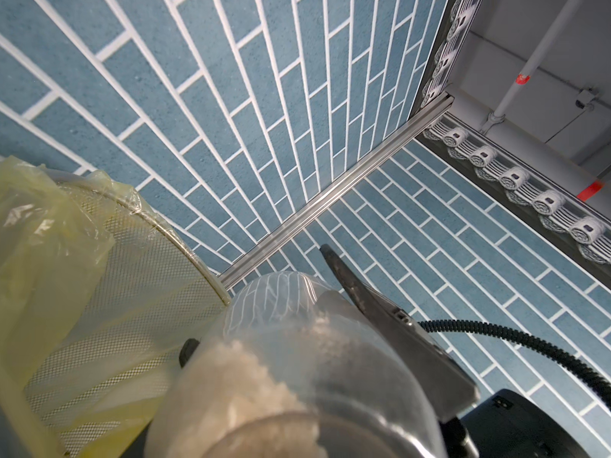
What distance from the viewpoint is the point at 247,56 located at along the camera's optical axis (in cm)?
31.7

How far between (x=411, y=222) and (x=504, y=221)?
192 millimetres

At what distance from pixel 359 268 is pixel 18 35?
2.035ft

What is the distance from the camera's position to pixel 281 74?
0.368 meters

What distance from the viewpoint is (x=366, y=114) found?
1.906 feet

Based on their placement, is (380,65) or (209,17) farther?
(380,65)

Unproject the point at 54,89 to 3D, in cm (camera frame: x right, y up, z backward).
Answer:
(-22.3, 11.7, -21.4)

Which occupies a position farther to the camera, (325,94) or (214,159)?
(325,94)

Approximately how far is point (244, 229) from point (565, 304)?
672 millimetres

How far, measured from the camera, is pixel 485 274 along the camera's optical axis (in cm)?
60.1

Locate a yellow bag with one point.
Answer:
(20, 246)

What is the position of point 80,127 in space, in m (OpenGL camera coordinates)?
(-0.228, 0.096, -0.243)

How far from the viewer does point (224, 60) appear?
301 mm

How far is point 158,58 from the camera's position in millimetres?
255

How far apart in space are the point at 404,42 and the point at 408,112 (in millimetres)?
225

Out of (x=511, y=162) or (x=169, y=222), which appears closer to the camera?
(x=169, y=222)

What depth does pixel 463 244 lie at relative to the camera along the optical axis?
63.0 cm

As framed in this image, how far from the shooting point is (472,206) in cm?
66.0
